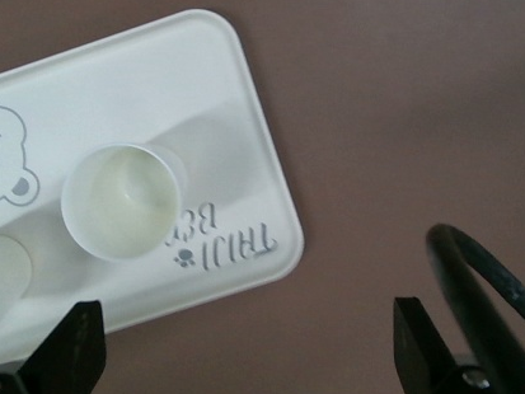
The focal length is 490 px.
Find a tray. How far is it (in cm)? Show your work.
Position in the image: (165, 83)
Edges: (39, 61), (127, 325)
Apparent size = √((127 - 39)² + (325 - 61)²) = 278 px
Real size ≈ 22.3 cm
Distance = focal length · real size / apparent size = 490 · 22.3 / 278 = 39.3 cm
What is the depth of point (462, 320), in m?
0.099
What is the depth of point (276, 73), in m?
0.389
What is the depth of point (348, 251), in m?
0.399
